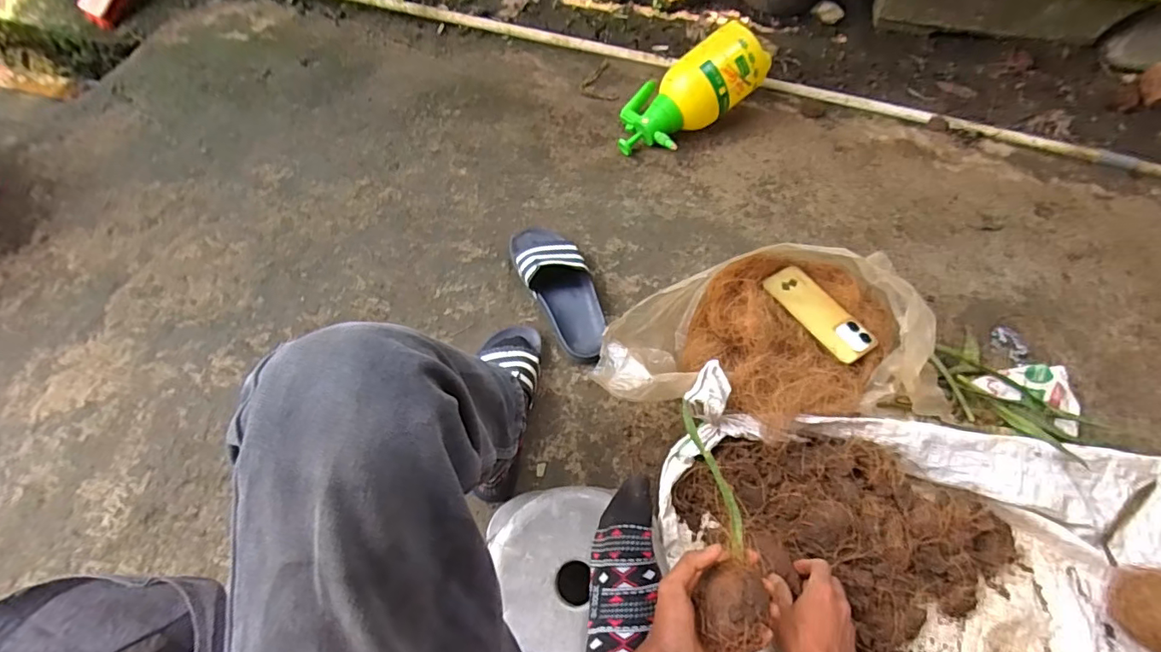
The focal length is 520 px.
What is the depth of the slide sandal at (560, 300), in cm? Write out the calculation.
Edges: (520, 232), (597, 360)
Physical span across the line of sight ≈ 24.0 cm
Span in the image = √((597 − 520)² + (360 − 232)²) = 149 px
Depth = focal length × physical span / span in the image = 520 × 24.0 / 149 = 83.8 cm
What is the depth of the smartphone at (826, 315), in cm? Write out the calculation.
Edges: (775, 272), (864, 355)
Physical span across the line of sight ≈ 17.6 cm
Span in the image = √((864 − 775)² + (355 − 272)²) = 122 px
Depth = focal length × physical span / span in the image = 520 × 17.6 / 122 = 75.0 cm
